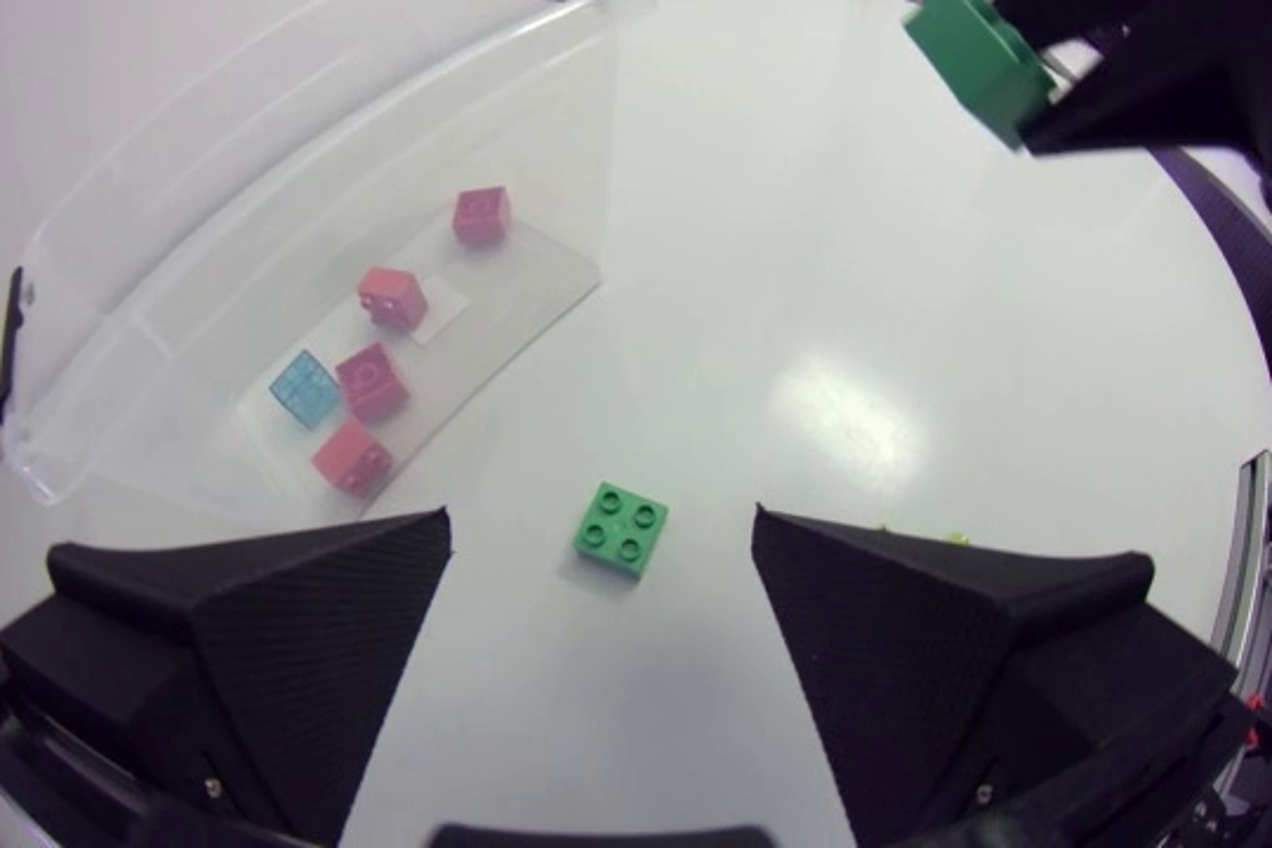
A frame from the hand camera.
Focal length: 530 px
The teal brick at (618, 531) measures 32 mm across.
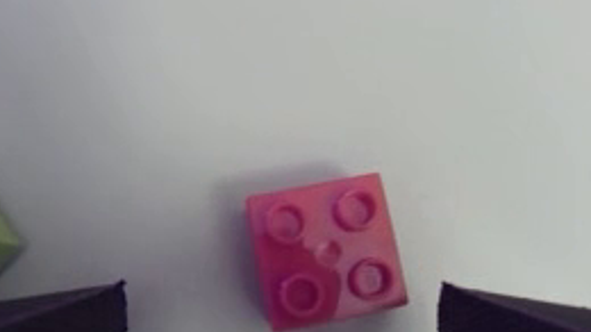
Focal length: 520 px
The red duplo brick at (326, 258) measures 31 mm across.
